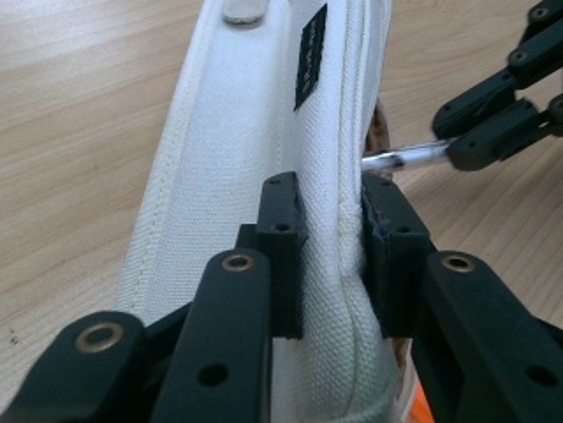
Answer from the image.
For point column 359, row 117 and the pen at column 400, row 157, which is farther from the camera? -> The pen at column 400, row 157 sits farther back.
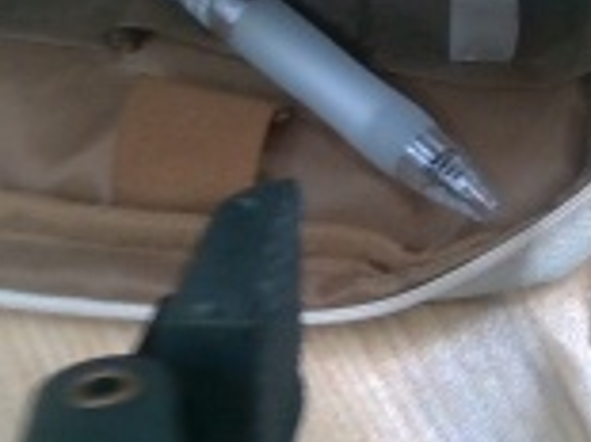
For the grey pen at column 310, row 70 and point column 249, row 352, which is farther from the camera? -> The grey pen at column 310, row 70 sits farther back.
